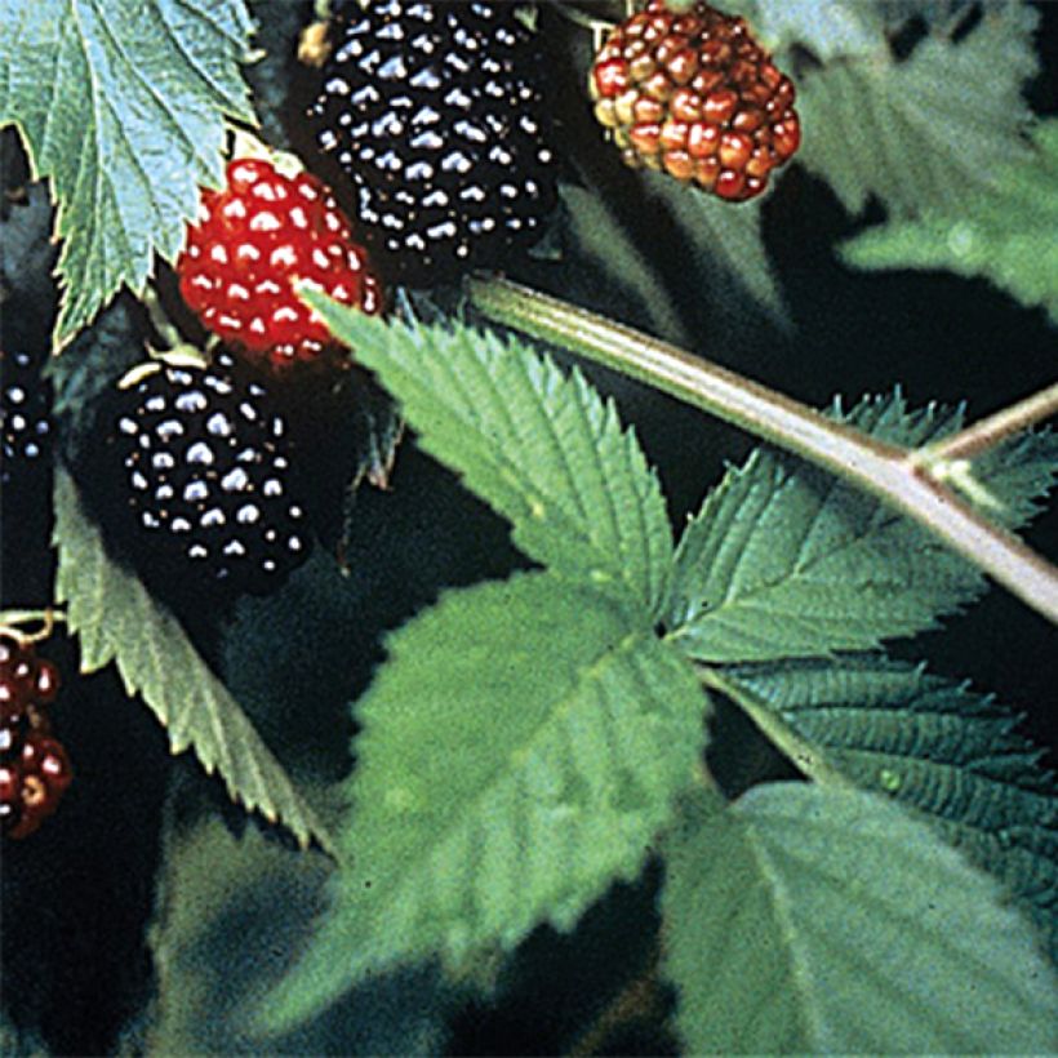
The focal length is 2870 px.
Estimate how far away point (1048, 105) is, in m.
0.290
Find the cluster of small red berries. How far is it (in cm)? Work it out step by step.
Pixel: (272, 261)
Endpoints: (234, 163), (309, 359)
Apparent size = √((309 − 234)² + (359 − 163)²) = 210 px
True size ≈ 2.1 cm
Depth = focal length × true size / apparent size = 2870 × 2.1 / 210 = 28.7 cm
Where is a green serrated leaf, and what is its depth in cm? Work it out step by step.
Pixel: (498, 778)
Endpoints: (281, 1026), (634, 623)
Apparent size = √((634 − 281)² + (1026 − 623)²) = 536 px
True size ≈ 4.5 cm
Depth = focal length × true size / apparent size = 2870 × 4.5 / 536 = 24.1 cm
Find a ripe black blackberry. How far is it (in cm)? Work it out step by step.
Pixel: (207, 478)
Endpoints: (163, 367), (248, 591)
Apparent size = √((248 − 163)² + (591 − 367)²) = 240 px
True size ≈ 2.4 cm
Depth = focal length × true size / apparent size = 2870 × 2.4 / 240 = 28.7 cm
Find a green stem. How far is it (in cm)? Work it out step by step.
Pixel: (774, 728)
Endpoints: (696, 665), (849, 787)
Apparent size = √((849 − 696)² + (787 − 665)²) = 196 px
True size ≈ 1.8 cm
Depth = focal length × true size / apparent size = 2870 × 1.8 / 196 = 26.4 cm
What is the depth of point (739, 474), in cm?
27.0
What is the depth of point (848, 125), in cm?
30.0
